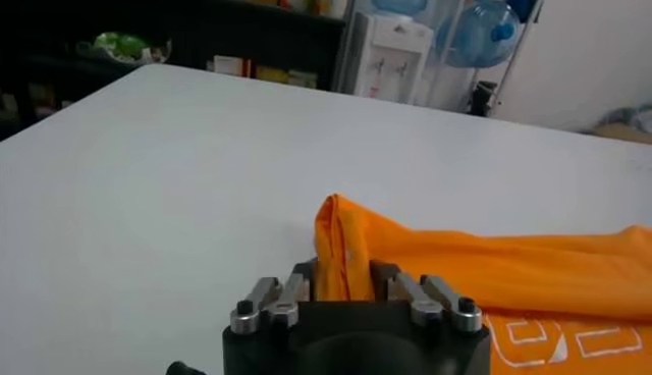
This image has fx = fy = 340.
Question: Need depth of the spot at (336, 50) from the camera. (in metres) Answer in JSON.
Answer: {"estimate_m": 1.690}

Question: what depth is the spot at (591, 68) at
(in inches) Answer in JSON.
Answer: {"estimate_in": 78.5}

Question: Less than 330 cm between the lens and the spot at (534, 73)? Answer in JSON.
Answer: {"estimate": true}

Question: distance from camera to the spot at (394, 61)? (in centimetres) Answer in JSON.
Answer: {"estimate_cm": 151.1}

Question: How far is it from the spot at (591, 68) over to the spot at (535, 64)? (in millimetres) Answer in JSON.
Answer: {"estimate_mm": 372}

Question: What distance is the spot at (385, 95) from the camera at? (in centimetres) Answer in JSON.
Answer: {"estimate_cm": 160.7}

